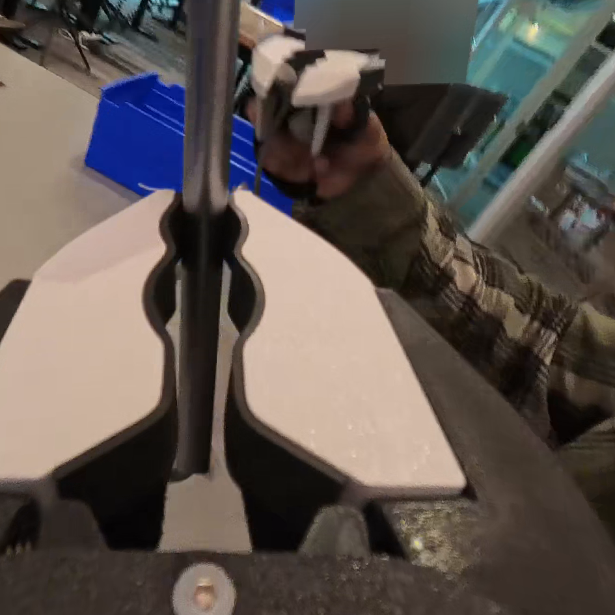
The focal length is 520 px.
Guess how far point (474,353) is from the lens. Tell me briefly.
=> Close to 50.3 centimetres.
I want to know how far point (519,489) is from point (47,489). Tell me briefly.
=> The distance is about 5.6 centimetres.
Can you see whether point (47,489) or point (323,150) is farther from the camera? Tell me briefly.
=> Point (323,150) is farther.
